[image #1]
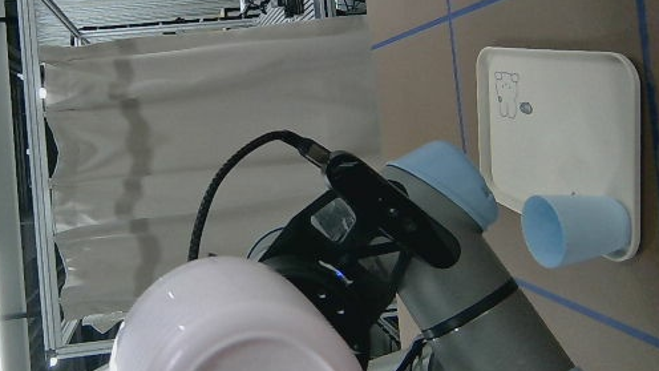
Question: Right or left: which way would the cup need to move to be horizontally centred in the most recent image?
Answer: left

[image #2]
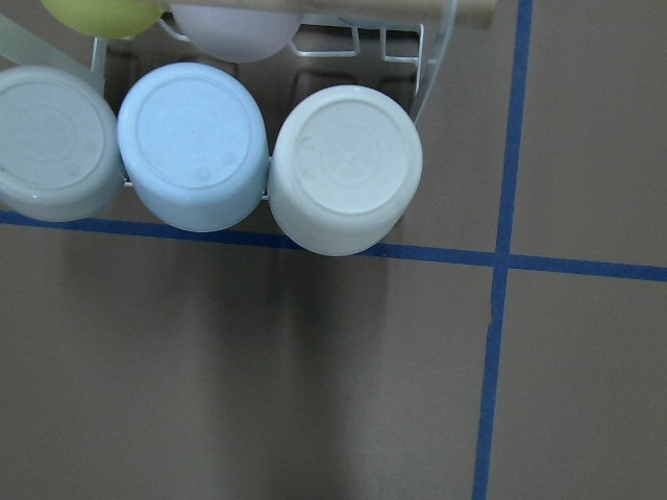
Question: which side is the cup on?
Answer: left

